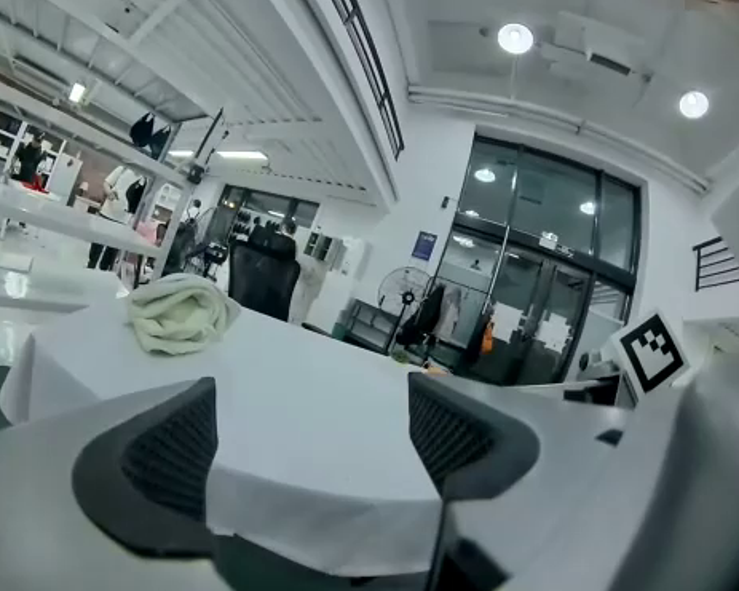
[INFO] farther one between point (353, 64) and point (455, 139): point (455, 139)
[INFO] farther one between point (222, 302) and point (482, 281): point (482, 281)
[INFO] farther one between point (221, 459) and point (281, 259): point (281, 259)
